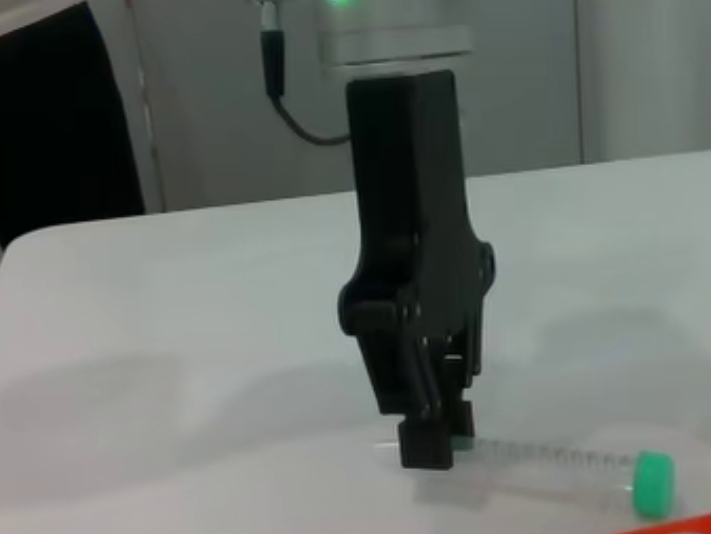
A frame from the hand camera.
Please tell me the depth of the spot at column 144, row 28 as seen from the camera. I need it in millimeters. 2128 mm
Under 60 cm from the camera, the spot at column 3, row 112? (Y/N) N
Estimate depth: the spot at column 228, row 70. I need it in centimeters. 212.0 cm
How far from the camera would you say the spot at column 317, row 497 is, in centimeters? 50.2 cm
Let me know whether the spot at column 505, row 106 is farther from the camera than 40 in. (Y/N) Y
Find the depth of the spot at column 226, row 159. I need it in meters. 2.192 m
